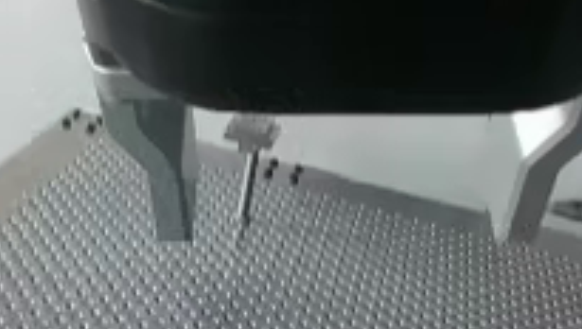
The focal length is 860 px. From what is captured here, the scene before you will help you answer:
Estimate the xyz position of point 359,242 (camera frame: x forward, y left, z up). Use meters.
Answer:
(0.863, -0.068, -0.078)

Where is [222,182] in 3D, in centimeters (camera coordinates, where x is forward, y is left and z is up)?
(92.1, 7.3, -2.0)

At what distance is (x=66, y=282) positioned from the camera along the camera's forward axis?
70.8cm

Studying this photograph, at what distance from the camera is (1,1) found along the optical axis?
4.867 feet

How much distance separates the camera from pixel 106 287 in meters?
0.710

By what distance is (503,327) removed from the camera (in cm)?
77.1

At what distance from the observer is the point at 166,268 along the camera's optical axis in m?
0.753

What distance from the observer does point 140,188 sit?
0.877 metres

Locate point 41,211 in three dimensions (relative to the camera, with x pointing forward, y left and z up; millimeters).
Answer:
(797, 232, -44)

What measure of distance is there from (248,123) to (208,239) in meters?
0.121

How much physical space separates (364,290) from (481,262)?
0.506 feet

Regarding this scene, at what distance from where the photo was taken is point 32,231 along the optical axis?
765mm

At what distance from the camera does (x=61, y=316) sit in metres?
0.665

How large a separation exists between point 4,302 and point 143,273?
0.121 metres

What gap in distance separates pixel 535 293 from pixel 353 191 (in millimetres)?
230

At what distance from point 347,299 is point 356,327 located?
0.136ft

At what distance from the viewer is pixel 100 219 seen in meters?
0.804
